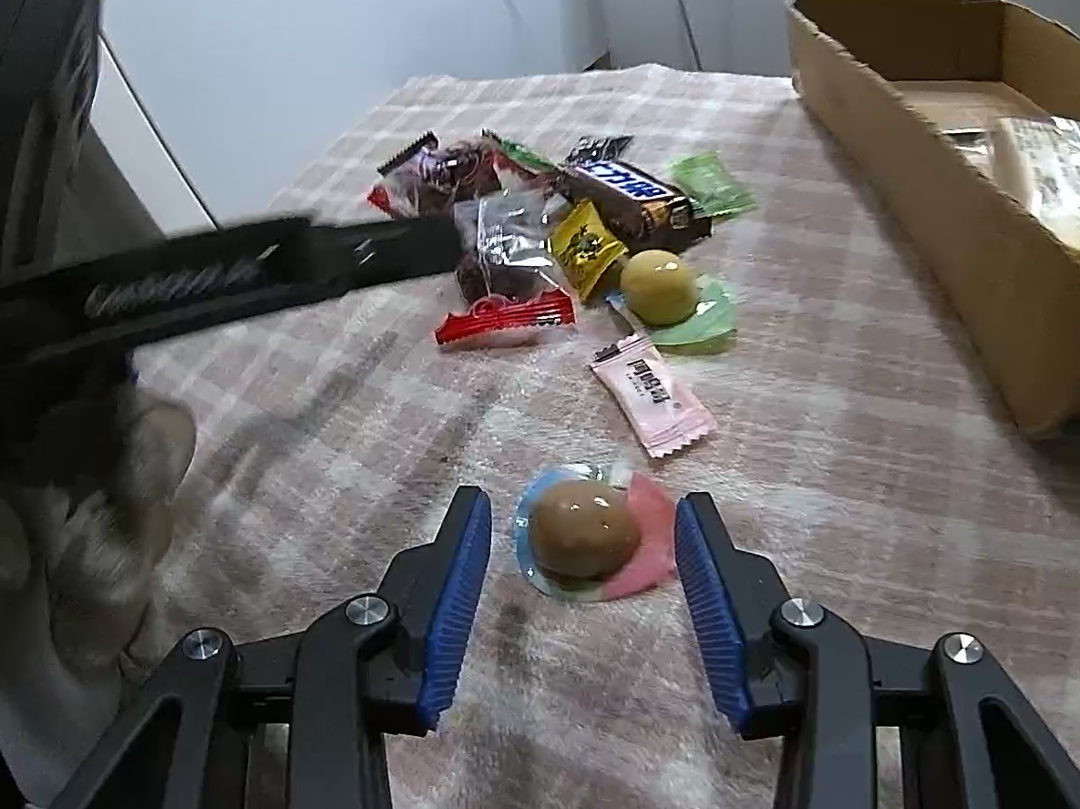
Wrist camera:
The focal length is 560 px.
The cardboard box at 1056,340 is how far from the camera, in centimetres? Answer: 10cm
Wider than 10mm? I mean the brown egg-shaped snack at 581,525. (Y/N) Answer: Y
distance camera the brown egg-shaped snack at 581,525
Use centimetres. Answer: 14cm
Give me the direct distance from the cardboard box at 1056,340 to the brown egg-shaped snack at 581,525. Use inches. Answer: 5in
